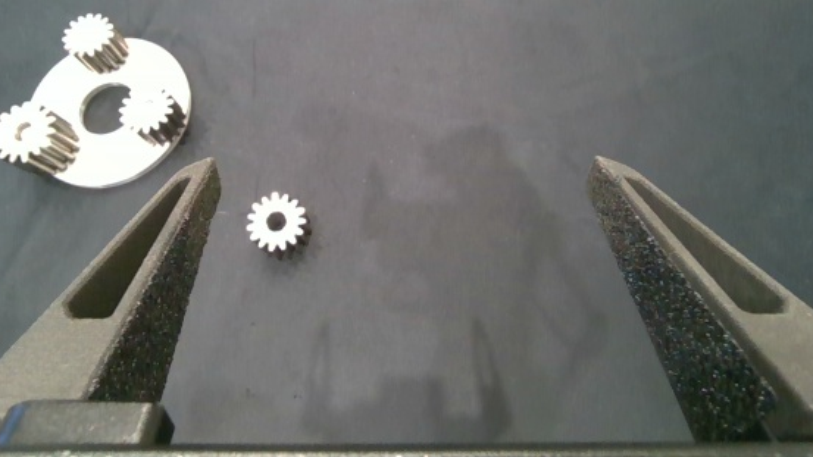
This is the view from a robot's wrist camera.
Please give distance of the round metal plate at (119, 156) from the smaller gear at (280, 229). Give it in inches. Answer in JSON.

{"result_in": 6}

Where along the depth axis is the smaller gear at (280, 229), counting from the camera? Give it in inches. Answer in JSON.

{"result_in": 14}

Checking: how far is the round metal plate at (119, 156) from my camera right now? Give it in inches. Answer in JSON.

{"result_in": 15}

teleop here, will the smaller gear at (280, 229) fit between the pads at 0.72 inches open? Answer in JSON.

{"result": false}

